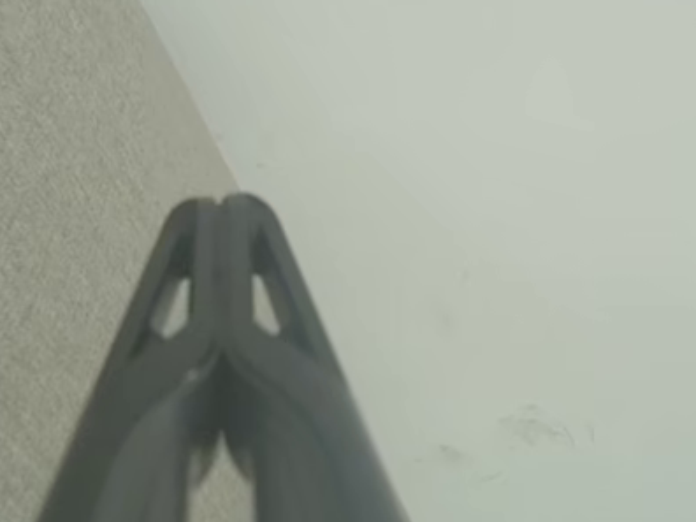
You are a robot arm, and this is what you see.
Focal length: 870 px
From the camera's point of view, is the spot at x=621, y=380 more than 400 mm away? (yes/no)
=> yes
At what distance from the camera does the spot at x=417, y=438 appear?
=> approx. 964 mm
Can you tell how much farther the camera is from the spot at x=299, y=76 than from the spot at x=72, y=173?
=> approx. 363 mm
Is the spot at x=575, y=29 less than 300 mm from the camera? (yes/no)
=> no
What distance separates the spot at x=575, y=29 from the spot at x=72, y=173?
=> approx. 458 mm
